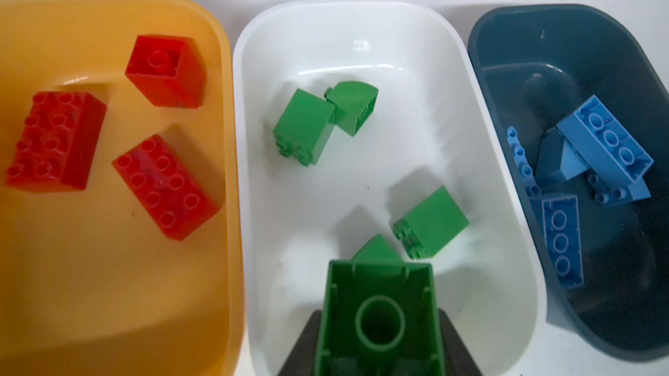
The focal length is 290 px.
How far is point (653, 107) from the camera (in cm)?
24.7
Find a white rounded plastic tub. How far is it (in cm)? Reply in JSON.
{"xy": [344, 5], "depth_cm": 22.0}
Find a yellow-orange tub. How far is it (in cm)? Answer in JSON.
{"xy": [95, 0], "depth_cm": 18.7}
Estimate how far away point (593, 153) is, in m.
0.228
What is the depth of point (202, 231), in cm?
20.8
